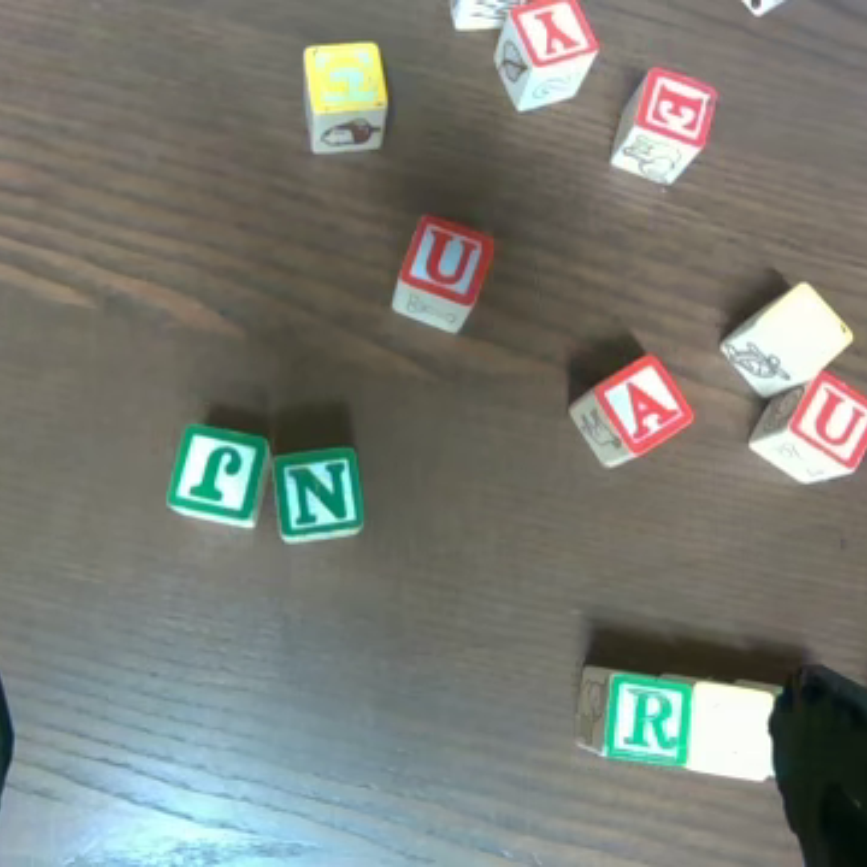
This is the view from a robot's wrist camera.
To drag the green-faced cube at pixel (x=220, y=461) toward the middle of the image, which side of it do you hold, left or right?
right

Reading the scene left to right like a line of text, which comes first, the green-edged cube at pixel (x=632, y=709) or the yellow-topped cube at pixel (x=343, y=83)?
the yellow-topped cube

If the picture were rotated 90 degrees clockwise, would the green-edged cube at pixel (x=632, y=709) appear below or above the yellow-topped cube at pixel (x=343, y=83)?
below

